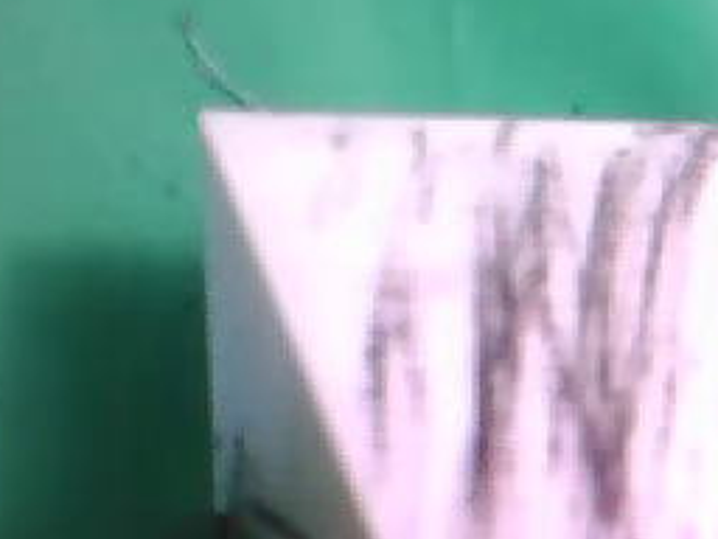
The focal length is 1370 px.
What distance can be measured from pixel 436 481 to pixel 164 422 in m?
0.112

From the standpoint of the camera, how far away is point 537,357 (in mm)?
92

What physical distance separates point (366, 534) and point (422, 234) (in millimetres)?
20

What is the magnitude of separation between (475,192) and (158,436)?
11.5 centimetres

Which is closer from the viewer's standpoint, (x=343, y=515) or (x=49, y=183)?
(x=343, y=515)

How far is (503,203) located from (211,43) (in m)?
0.098

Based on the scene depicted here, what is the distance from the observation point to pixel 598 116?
0.181m

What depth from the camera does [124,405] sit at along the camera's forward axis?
0.199 meters

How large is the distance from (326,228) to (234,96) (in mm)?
94

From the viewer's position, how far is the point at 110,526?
0.667ft

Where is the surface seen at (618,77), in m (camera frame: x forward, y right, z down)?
(0.180, 0.034, -0.026)

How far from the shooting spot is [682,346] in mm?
94

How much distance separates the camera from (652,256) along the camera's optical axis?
0.306 feet

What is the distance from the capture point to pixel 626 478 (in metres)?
0.093

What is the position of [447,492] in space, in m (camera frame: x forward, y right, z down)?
(0.092, 0.006, 0.015)

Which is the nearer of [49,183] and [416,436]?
[416,436]

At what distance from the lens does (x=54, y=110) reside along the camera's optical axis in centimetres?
18.9

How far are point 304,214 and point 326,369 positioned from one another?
11 mm

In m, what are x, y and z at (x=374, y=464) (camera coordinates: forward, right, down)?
(0.092, 0.001, 0.013)

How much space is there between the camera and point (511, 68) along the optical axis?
0.181m
